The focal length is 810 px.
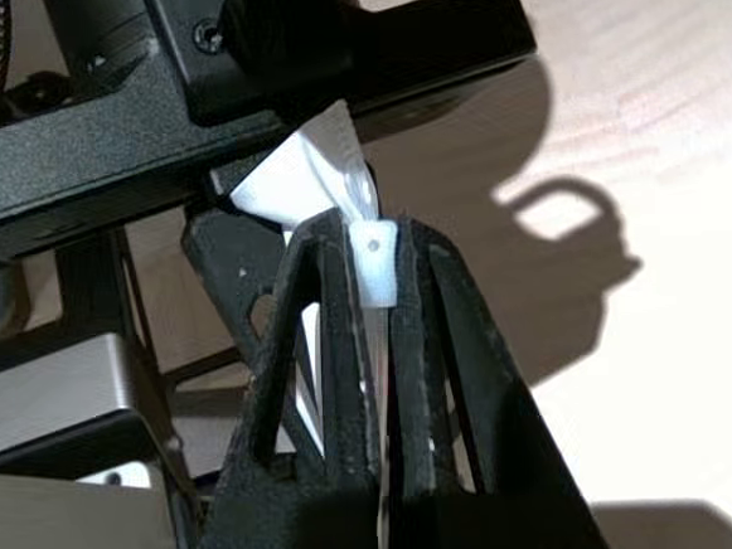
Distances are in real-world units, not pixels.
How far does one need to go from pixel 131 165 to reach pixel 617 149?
20.4 centimetres

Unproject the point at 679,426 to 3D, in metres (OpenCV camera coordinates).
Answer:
(0.100, 0.049, 0.271)

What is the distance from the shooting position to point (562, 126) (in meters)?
0.321

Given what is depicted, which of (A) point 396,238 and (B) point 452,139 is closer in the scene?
(A) point 396,238

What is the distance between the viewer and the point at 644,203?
0.987 feet

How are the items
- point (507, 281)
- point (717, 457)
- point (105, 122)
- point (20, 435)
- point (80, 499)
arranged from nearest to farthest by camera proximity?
point (105, 122), point (717, 457), point (507, 281), point (80, 499), point (20, 435)

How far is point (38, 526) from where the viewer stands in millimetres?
358

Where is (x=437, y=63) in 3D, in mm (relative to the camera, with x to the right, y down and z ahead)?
(16, -48, 185)

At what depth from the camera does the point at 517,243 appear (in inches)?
12.20

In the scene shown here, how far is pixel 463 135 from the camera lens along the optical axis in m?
0.333

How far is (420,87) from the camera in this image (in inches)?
7.28

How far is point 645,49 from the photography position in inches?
12.65

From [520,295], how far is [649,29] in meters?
0.118

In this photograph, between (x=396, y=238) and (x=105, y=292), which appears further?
(x=105, y=292)

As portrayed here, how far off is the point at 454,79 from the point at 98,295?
1.350ft

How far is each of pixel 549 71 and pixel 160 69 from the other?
202mm

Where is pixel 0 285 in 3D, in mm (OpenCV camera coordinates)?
(-267, 8, 569)

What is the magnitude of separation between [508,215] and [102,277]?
330mm

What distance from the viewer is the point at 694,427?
0.882 ft

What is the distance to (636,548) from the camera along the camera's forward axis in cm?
26.0

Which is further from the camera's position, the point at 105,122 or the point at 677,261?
the point at 677,261

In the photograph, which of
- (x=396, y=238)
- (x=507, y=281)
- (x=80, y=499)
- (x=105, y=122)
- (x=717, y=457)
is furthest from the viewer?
(x=80, y=499)
